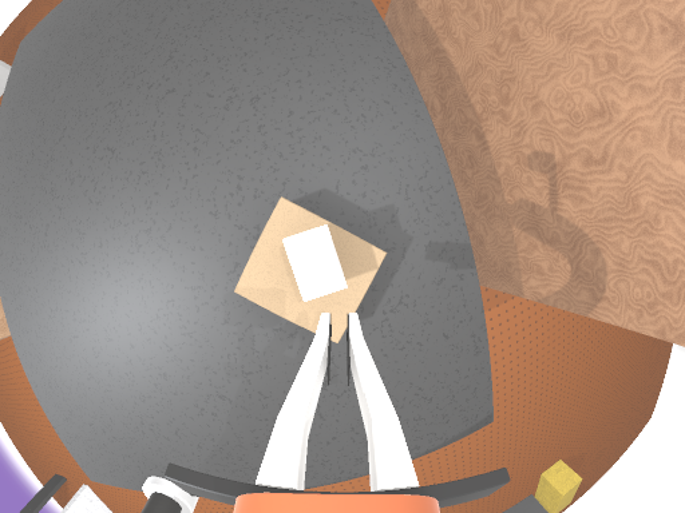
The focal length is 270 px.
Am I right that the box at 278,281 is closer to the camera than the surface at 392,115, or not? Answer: yes
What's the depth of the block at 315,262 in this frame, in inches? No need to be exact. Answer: 7 inches
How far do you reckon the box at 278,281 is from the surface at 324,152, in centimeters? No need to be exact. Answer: 13 centimeters
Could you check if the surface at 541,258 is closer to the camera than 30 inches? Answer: yes
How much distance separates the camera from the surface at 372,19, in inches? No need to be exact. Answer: 9 inches
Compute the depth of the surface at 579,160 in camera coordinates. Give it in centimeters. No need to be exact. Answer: 34 centimeters
